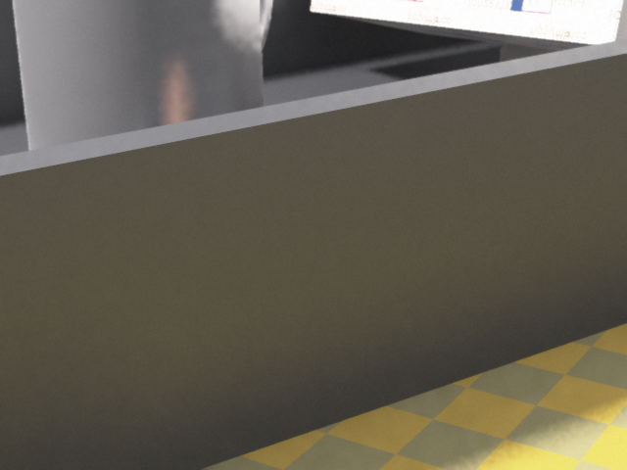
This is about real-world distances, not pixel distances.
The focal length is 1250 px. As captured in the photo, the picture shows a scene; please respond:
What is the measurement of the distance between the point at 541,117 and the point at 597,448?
0.258ft

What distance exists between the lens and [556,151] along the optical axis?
0.999 feet

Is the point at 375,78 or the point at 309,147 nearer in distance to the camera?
the point at 309,147

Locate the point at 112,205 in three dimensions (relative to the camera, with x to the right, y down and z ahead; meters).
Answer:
(-0.039, -0.006, 0.244)

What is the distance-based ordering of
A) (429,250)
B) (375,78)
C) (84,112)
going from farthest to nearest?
(375,78)
(84,112)
(429,250)

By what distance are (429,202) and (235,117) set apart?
52mm

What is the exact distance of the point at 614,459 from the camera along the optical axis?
0.902ft

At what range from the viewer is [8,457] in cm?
24.8

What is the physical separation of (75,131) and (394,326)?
179mm

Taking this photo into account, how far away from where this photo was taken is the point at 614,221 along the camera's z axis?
323 mm

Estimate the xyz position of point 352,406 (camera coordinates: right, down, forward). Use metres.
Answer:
(0.009, 0.040, 0.293)

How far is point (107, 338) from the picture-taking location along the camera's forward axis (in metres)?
0.252

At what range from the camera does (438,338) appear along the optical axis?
302mm

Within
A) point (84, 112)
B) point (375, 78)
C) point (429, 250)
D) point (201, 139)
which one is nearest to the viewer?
point (201, 139)

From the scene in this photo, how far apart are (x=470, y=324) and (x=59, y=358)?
0.349 ft

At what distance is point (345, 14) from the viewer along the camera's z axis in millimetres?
554

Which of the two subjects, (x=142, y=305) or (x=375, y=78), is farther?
(x=375, y=78)

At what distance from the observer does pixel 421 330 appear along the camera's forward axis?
29.8 cm

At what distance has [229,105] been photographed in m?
0.438

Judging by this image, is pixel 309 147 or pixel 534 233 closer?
pixel 309 147

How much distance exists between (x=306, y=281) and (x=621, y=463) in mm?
79

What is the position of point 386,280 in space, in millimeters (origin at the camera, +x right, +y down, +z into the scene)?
(17, 10, 287)

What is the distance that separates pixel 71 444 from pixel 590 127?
146 mm
